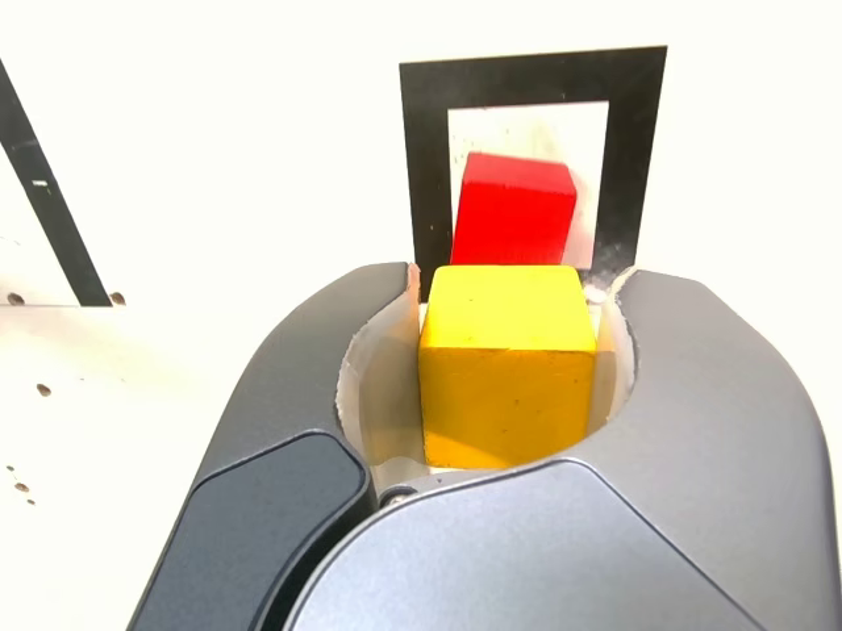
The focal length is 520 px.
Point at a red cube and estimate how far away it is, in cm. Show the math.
Position in the image: (516, 200)
Endpoints: (460, 207), (571, 221)
Size in pixels = sqrt((571 - 460)^2 + (221 - 207)^2) = 112 px
Physical size: about 3.9 cm
Distance from the camera = focal length * physical size / size in pixels = 520 * 3.9 / 112 = 18.1 cm
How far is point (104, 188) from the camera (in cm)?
24.2
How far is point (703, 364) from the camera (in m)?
0.074
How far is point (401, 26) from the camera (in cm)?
19.0
